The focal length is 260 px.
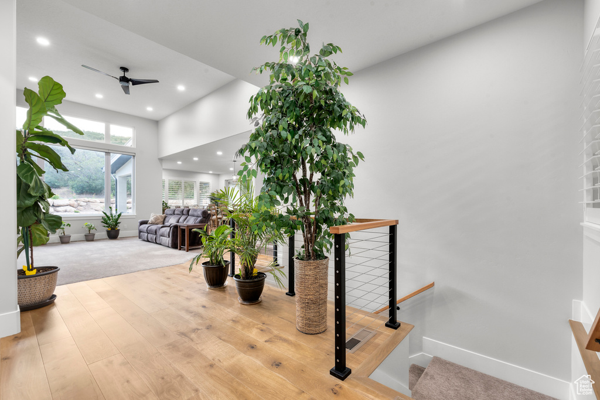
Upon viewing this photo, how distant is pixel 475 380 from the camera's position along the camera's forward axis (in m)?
2.38

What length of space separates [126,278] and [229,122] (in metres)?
3.37

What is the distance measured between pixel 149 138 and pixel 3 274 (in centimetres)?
724

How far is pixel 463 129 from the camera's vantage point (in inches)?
103

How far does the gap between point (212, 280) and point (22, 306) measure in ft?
5.35

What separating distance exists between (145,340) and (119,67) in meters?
5.38

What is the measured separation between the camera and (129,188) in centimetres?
810

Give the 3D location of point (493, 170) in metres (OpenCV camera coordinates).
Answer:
(1.79, -0.28, 2.44)

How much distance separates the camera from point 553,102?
217 cm

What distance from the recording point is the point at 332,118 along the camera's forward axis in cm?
195

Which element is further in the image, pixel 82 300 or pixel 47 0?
pixel 47 0

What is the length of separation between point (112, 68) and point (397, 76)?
17.5ft

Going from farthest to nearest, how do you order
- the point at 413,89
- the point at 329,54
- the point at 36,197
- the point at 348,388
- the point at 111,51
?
the point at 111,51
the point at 413,89
the point at 36,197
the point at 329,54
the point at 348,388

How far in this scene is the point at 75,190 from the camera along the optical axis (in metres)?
7.17

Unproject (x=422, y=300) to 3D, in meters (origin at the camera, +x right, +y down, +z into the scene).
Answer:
(1.31, 1.07, 2.82)

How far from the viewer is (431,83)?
2.82 m

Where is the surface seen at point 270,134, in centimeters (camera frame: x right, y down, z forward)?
(-21, -47, 190)

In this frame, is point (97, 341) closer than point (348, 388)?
No

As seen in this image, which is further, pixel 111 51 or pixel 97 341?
pixel 111 51

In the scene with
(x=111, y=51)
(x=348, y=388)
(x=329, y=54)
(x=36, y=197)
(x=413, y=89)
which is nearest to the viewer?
(x=348, y=388)

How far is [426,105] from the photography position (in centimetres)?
285

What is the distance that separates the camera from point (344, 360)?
1.54 m

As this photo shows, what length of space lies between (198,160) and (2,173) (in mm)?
7115
